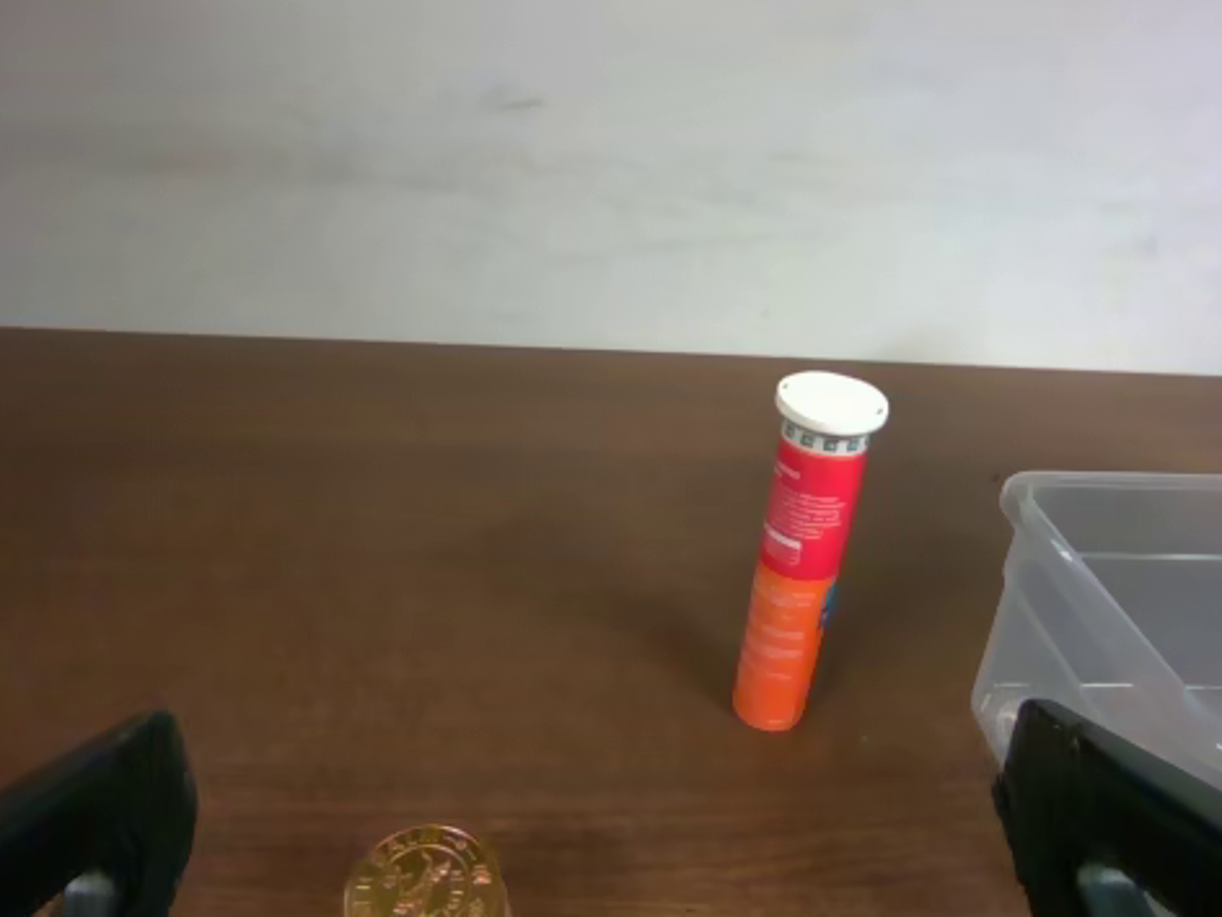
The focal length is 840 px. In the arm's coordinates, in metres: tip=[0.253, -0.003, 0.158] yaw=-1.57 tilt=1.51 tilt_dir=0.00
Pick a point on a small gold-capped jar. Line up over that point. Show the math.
Small gold-capped jar: pixel (428, 876)
Where the gripper would land: below the picture
Offset right in the picture ≈ -0.045 m
Offset up in the picture ≈ 0.095 m
Picture right, in the arm's axes = (cos(yaw), sin(yaw)) = (cos(-1.57), sin(-1.57)) = (0.001, -1.000)
Picture up, in the arm's axes = (-sin(yaw), cos(yaw)) = (1.000, 0.001)
Move = offset right × picture right + offset up × picture up = -0.045 × (0.001, -1.000) + 0.095 × (1.000, 0.001) = (0.095, 0.045) m
Target = tip + move = (0.253, -0.003) + (0.095, 0.045) = (0.348, 0.042) m
Length of the move = √(0.095² + 0.045²) = 0.105 m
Lined up already (within 0.02 m)? 0.105 ≥ 0.02, so no
